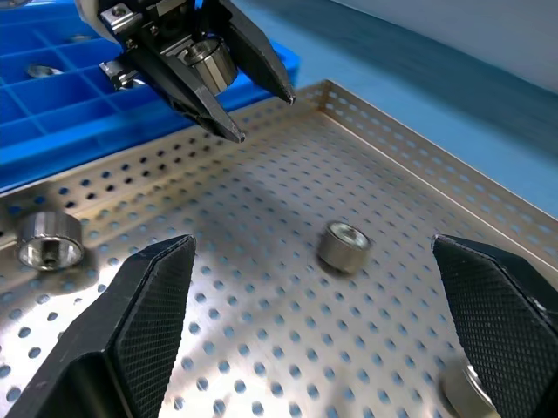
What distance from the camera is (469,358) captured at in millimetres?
81

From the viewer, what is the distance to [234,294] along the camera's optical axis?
9.30 inches

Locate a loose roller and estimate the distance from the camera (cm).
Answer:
(342, 246), 24.4 cm

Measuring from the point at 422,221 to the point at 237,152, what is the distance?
0.184 metres

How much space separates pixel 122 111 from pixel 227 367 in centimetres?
21.7

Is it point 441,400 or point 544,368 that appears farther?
point 441,400

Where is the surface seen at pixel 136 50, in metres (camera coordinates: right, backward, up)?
(-0.074, -0.183, 0.084)

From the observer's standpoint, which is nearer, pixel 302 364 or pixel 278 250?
pixel 302 364

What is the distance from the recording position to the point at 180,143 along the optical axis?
11.84 inches

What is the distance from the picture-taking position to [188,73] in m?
0.181

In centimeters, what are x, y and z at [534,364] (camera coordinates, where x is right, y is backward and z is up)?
(4.7, -6.2, -2.8)

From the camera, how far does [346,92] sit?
377mm

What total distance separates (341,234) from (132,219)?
0.158 meters

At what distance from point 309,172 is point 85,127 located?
0.198 meters

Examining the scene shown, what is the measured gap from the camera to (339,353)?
0.220m

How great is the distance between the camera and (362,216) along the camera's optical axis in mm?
308

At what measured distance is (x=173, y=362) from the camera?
80 millimetres

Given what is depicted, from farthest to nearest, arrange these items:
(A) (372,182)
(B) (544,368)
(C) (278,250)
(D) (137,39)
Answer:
(A) (372,182), (C) (278,250), (D) (137,39), (B) (544,368)
